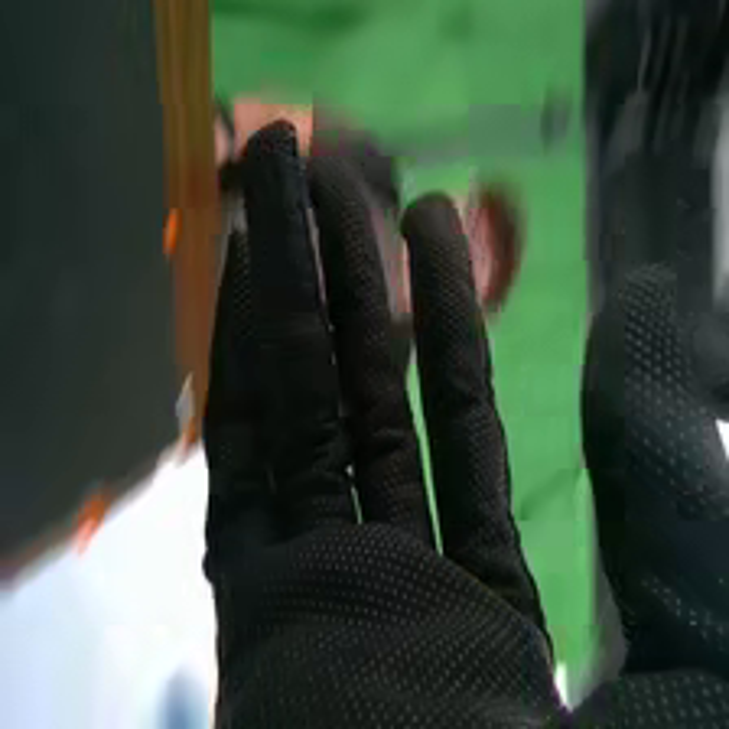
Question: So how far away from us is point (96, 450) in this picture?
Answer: 256 millimeters.

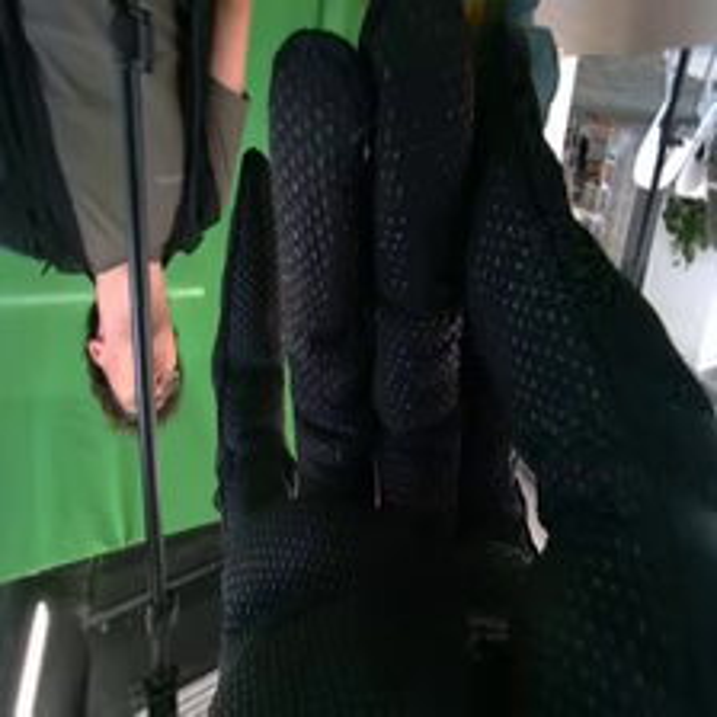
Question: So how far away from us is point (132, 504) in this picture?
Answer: 1440 millimeters.

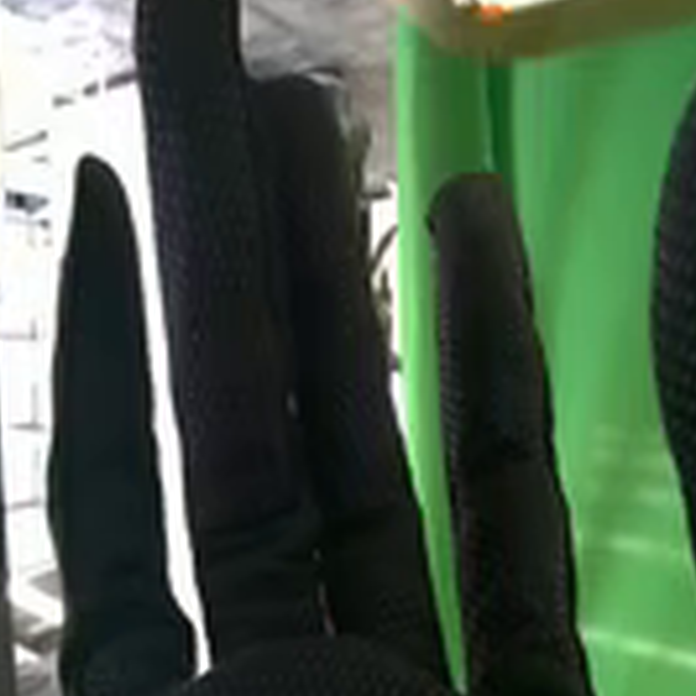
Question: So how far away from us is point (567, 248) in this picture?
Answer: 1165 millimeters.

